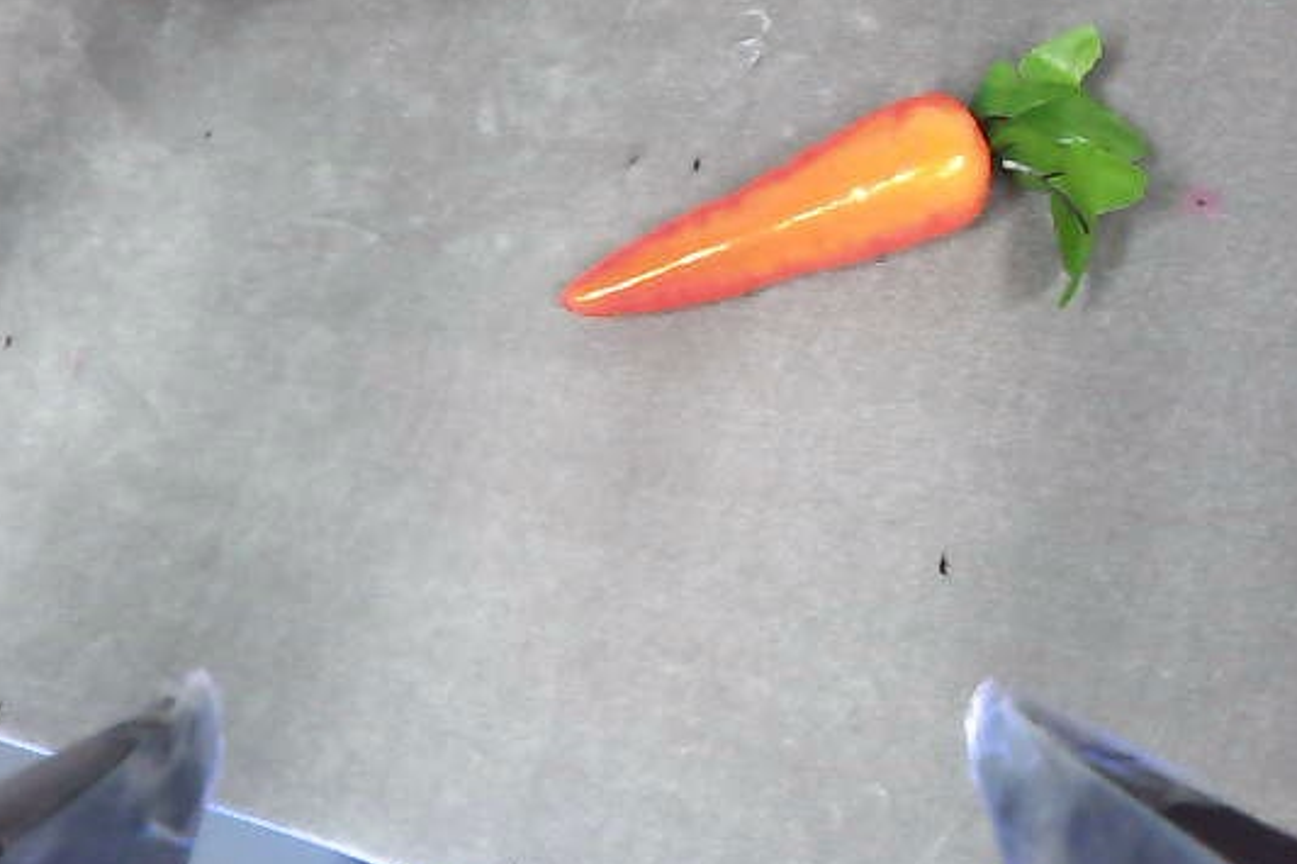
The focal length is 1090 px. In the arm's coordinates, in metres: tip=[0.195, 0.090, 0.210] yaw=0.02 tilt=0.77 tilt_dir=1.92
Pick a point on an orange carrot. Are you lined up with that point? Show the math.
Orange carrot: pixel (792, 210)
Spot straight below the gripper: (801, 824)
Error right in the image ~ 0.011 m
Error up in the image ~ 0.179 m
Image right, in the arm's axes = (cos(yaw), sin(yaw)) = (cos(0.02), sin(0.02)) = (1.000, 0.020)
Image up, in the arm's axes = (-sin(yaw), cos(yaw)) = (-0.020, 1.000)
Move = error right * image right + error up * image up = 0.011 * (1.000, 0.020) + 0.179 * (-0.020, 1.000) = (0.007, 0.179) m
Target = tip + move = (0.195, 0.090) + (0.007, 0.179) = (0.202, 0.269) m
Distance to move = sqrt(0.007**2 + 0.179**2) = 0.179 m
Lined up (within 0.02 m)? 0.179 >= 0.02, so no
